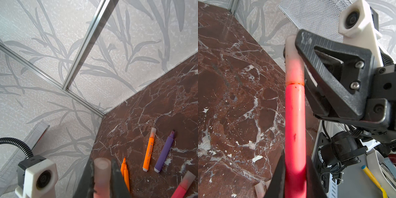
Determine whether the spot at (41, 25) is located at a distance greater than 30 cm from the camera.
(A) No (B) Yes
(B)
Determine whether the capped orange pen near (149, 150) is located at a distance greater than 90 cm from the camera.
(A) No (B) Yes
(A)
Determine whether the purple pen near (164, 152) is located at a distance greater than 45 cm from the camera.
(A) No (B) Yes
(A)
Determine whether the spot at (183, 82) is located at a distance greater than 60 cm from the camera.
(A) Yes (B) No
(B)
